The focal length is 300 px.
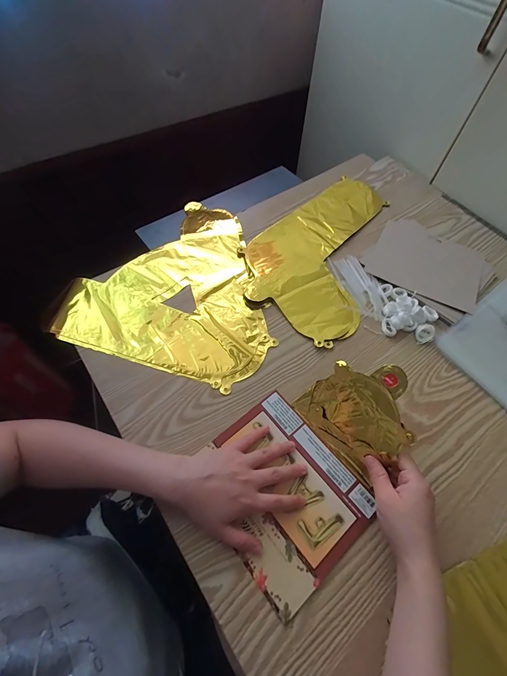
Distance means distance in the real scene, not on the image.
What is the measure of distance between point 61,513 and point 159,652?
0.349 metres

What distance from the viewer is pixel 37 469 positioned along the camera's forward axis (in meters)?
0.322

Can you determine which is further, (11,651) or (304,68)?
(304,68)

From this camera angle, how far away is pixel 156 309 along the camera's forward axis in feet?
1.652

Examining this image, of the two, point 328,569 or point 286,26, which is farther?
point 286,26

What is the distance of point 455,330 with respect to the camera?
1.614 feet

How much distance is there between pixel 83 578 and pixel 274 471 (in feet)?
0.705

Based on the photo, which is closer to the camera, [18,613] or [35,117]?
[18,613]

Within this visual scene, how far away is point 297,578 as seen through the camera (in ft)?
1.072

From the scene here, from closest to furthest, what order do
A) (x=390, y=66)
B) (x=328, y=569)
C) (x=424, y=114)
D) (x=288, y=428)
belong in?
(x=328, y=569) < (x=288, y=428) < (x=390, y=66) < (x=424, y=114)

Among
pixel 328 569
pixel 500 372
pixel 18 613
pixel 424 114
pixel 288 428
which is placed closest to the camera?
pixel 18 613

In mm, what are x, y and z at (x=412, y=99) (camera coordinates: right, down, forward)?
(574, -859, 1088)

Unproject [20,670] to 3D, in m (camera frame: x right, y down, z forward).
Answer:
(-0.147, 0.210, 0.191)

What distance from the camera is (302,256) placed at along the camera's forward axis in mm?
575

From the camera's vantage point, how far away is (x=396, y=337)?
0.490m

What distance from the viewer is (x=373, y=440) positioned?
358 millimetres

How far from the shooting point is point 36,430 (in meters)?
0.341

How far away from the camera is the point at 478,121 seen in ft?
1.920

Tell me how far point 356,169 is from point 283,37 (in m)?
0.562

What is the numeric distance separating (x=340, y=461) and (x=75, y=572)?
30.8 cm

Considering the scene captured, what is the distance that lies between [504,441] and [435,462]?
11.1 centimetres

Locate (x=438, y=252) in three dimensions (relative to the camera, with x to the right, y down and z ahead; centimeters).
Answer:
(36.1, -16.6, 58.8)

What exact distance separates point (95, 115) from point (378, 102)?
3.144 feet
